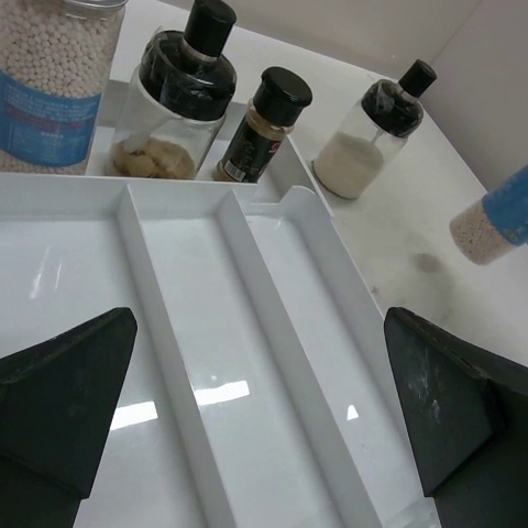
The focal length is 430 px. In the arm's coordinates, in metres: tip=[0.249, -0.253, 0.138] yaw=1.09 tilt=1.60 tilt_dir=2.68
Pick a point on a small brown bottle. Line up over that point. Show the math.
Small brown bottle: at (283, 94)
Spot straight below the gripper: (153, 434)
Gap right in the image ≈ 0.022 m
Gap up in the image ≈ 0.207 m
Image right, in the arm's axes = (cos(yaw), sin(yaw)) = (cos(1.09), sin(1.09)) = (0.462, 0.887)
Image up, in the arm's axes = (-sin(yaw), cos(yaw)) = (-0.887, 0.462)
Move = gap right · image right + gap up · image up = 0.022 · (0.462, 0.887) + 0.207 · (-0.887, 0.462) = (-0.173, 0.115) m
New position = tip + move = (0.249, -0.253) + (-0.173, 0.115) = (0.076, -0.138) m
Length of the move = √((-0.173)² + 0.115²) = 0.208 m
Lined up already (within 0.02 m)? 0.208 ≥ 0.02, so no
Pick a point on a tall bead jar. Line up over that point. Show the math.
Tall bead jar: at (48, 48)
Spot straight below the gripper: (153, 434)
Gap right in the image ≈ -0.106 m
Gap up in the image ≈ 0.119 m
Image right, in the arm's axes = (cos(yaw), sin(yaw)) = (cos(1.09), sin(1.09)) = (0.462, 0.887)
Image up, in the arm's axes = (-sin(yaw), cos(yaw)) = (-0.887, 0.462)
Move = gap right · image right + gap up · image up = -0.106 · (0.462, 0.887) + 0.119 · (-0.887, 0.462) = (-0.155, -0.039) m
New position = tip + move = (0.249, -0.253) + (-0.155, -0.039) = (0.094, -0.292) m
Length of the move = √((-0.155)² + (-0.039)²) = 0.160 m
Lined up already (within 0.02 m)? 0.160 ≥ 0.02, so no
